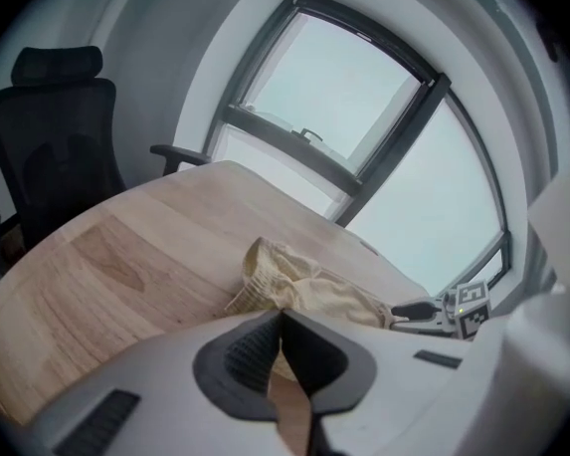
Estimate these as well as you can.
Estimate the distance between the camera and the point at (356, 192). Report lengths in m.
Answer: 0.801 meters or so.
Estimate the distance between the camera and the point at (391, 271). Report lengths in m.
Answer: 0.572 meters or so.
Estimate the distance between the camera and the point at (289, 129). Report lengths in m.
Answer: 0.770 meters or so.
Estimate the distance between the camera and the point at (296, 126). Report lengths in m.
Answer: 0.759 meters or so.
Estimate the distance between the camera and the point at (315, 115). Report lengths in m.
Answer: 0.716 meters or so.
